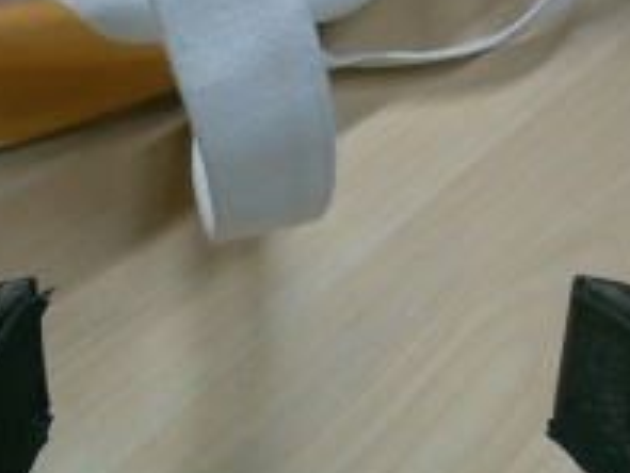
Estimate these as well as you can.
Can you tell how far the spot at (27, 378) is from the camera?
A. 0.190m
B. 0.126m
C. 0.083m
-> C. 0.083m
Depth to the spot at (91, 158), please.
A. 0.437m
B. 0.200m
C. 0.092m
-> B. 0.200m
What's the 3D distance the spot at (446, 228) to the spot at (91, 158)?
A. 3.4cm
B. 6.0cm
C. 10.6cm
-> C. 10.6cm
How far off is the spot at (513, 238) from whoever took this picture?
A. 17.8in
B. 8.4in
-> B. 8.4in
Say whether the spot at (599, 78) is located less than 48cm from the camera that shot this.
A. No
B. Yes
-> B. Yes
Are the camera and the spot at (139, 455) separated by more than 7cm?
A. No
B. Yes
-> B. Yes
